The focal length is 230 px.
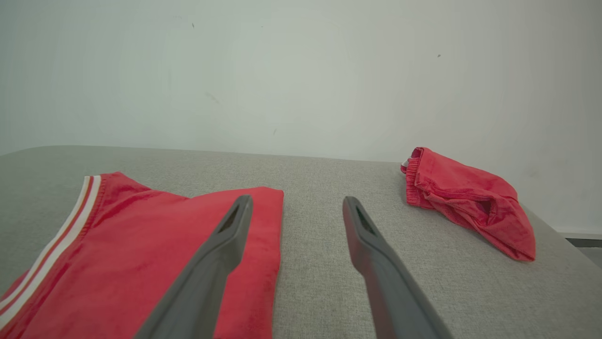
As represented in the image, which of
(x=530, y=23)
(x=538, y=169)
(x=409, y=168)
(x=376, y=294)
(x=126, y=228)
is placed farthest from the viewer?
(x=538, y=169)

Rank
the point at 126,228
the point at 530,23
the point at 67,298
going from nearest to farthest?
1. the point at 67,298
2. the point at 126,228
3. the point at 530,23

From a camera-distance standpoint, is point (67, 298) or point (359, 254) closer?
point (359, 254)

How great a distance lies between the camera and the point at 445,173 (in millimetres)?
306

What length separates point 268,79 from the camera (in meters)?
0.589

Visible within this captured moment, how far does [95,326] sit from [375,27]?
671mm

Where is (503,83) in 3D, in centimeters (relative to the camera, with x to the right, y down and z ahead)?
(49.9, -25.8, 54.9)

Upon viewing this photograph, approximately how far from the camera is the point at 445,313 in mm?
197

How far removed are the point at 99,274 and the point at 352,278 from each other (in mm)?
223

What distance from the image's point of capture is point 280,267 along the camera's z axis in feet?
0.750

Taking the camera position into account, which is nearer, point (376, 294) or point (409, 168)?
point (376, 294)

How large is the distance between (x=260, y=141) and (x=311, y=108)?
17.2 cm

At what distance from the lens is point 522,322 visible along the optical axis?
19.3cm

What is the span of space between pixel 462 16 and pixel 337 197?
1.737ft

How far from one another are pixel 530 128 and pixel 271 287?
0.788 meters

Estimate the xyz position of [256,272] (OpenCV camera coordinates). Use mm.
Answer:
(-37, 71, 196)

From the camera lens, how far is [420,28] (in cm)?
51.6

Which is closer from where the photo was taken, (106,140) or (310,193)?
(310,193)

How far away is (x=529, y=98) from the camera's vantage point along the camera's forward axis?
55.9 centimetres

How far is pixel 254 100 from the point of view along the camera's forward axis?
61.5cm

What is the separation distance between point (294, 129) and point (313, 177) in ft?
0.964

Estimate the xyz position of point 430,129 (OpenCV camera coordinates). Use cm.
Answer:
(34.5, -15.6, 61.3)

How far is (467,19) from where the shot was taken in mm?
499
